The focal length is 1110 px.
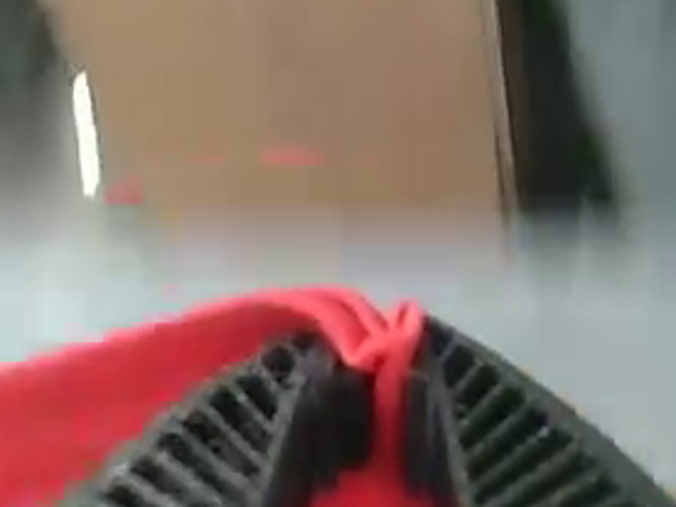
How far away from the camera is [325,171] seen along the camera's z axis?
4.392ft

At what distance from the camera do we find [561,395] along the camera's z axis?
509 millimetres

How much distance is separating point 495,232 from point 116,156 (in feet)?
1.530

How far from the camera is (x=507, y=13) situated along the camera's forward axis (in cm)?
122.5

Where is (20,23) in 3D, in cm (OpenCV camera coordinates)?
(-56.8, -41.5, 205.7)

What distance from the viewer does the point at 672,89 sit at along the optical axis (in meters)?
1.077

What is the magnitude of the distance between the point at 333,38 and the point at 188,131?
221 mm

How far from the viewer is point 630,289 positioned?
1.778 feet

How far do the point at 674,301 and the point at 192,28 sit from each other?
2.704 ft

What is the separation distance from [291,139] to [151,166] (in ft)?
0.585

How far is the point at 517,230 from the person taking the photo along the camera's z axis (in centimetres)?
136.6

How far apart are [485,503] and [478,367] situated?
2.1 centimetres

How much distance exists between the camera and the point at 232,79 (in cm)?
127.2

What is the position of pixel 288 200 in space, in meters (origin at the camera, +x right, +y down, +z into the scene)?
(-0.060, -0.065, 1.375)

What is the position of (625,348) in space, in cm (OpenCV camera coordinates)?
(13.5, 4.5, 51.8)

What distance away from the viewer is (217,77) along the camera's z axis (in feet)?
4.174

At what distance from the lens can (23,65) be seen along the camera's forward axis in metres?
2.075
